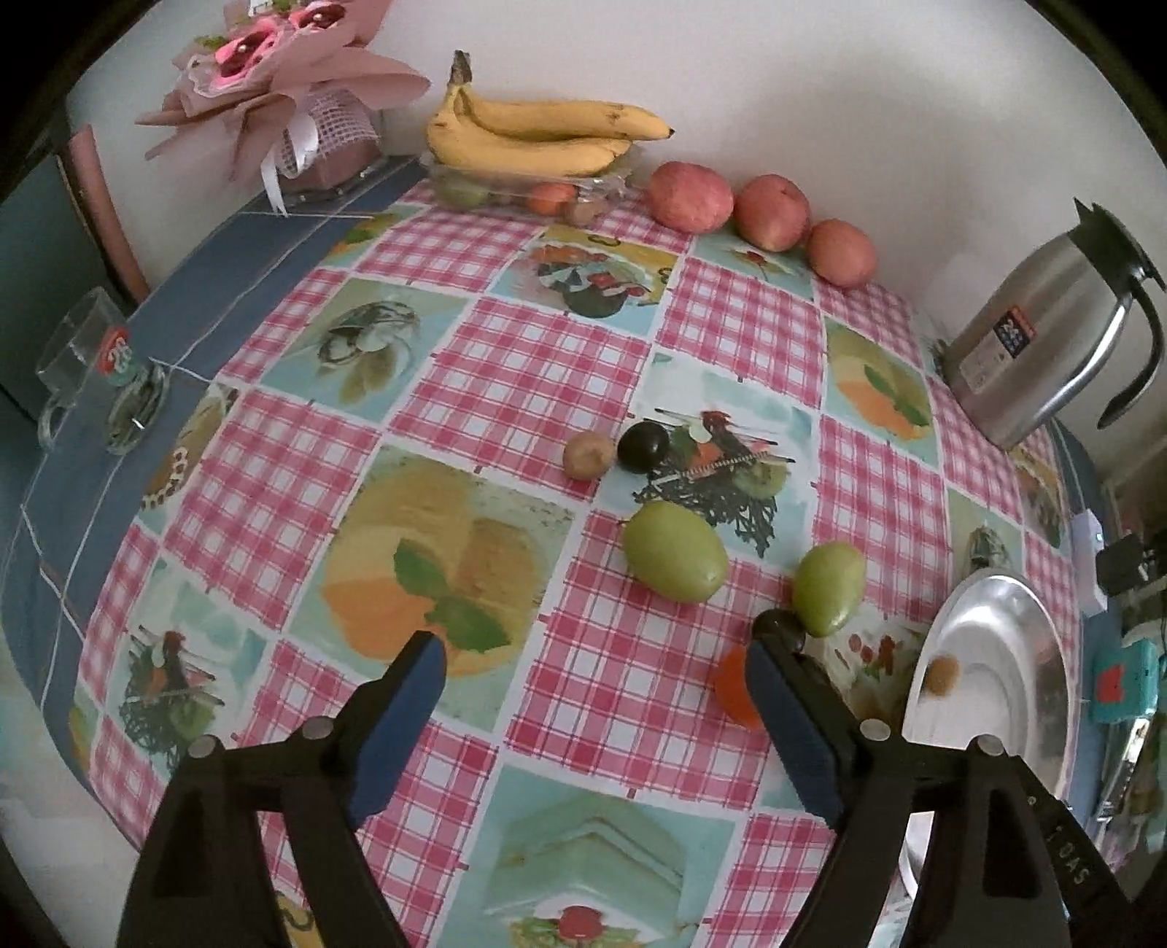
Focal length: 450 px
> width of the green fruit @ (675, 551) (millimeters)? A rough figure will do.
It's about 51 mm across.
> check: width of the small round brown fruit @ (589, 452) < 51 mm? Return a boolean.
true
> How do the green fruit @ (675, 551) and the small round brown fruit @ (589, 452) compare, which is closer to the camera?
The green fruit is closest.
